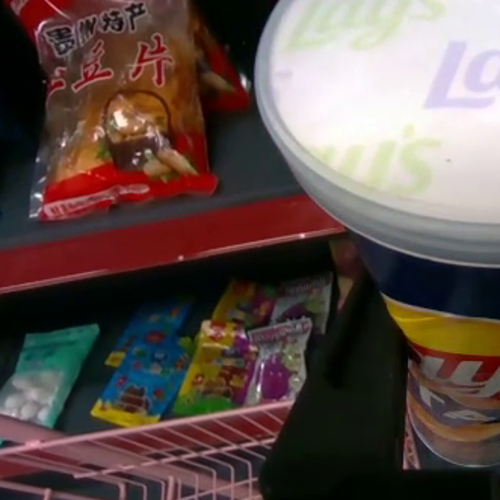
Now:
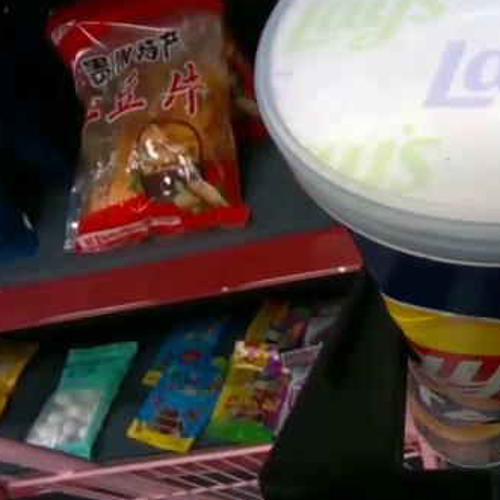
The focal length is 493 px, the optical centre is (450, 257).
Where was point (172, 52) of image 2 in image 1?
[139, 24]
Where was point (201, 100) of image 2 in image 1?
[169, 72]
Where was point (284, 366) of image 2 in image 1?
[251, 343]
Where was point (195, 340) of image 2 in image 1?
[159, 322]
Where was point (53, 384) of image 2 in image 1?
[10, 367]
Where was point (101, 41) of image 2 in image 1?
[65, 11]
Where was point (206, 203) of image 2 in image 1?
[175, 171]
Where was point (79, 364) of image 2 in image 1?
[37, 348]
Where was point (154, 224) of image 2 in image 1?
[123, 192]
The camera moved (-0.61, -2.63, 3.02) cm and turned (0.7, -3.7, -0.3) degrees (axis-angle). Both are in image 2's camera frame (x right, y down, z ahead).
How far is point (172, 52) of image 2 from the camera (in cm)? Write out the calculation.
Same point in image 1: (139, 24)
Lens distortion: small
Without the rotation = (139, 24) rotated by (-0.7, 3.7, 0.3) degrees = (185, 38)
Shift in y = 38 - 52 = -14 px
Pixels from centre = 38 - 257 = -219 px
Depth = (focal length · move down - pixels from centre · move ahead) / shift = (493 · (-2.63) - (-219) · 3.02) / (-14) = (-1296.59 - (-661.38)) / (-14) = -635.21 / (-14) = 45.4 cm
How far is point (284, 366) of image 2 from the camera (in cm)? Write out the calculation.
Same point in image 1: (251, 343)
Lens distortion: small
Without the rotation = (251, 343) rotated by (-0.7, 3.7, 0.3) degrees = (286, 346)
Shift in y = 346 - 366 = -20 px
Pixels from centre = 346 - 257 = 89 px
Depth = (focal length · move down - pixels from centre · move ahead) / shift = (493 · (-2.63) - 89 · 3.02) / (-20) = (-1296.59 - 268.78) / (-20) = -1565.37 / (-20) = 78.3 cm
